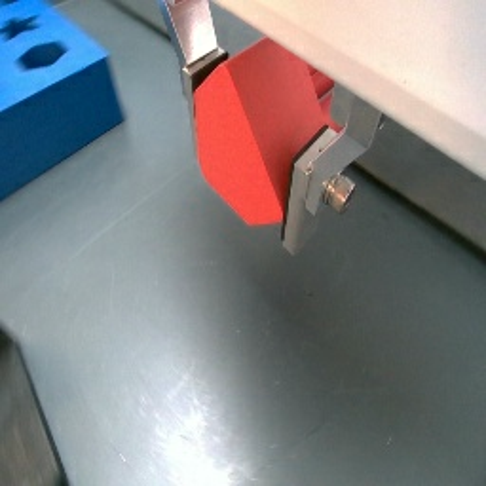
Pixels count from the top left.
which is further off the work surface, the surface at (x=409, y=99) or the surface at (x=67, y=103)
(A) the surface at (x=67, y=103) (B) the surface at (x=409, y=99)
B
